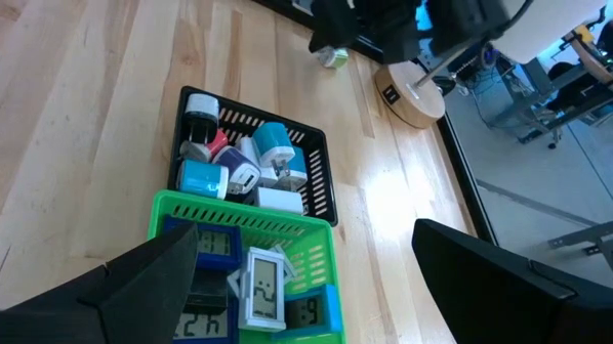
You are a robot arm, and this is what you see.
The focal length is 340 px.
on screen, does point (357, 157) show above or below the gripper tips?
Above

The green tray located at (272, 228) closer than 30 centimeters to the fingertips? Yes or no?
Yes

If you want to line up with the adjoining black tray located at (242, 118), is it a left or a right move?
Left

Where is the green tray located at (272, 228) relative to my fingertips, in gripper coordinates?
Left by 2.0 centimeters; down by 8.3 centimeters; forward by 16.1 centimeters

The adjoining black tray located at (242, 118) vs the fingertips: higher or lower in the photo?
Higher

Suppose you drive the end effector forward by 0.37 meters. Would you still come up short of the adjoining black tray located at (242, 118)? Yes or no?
No

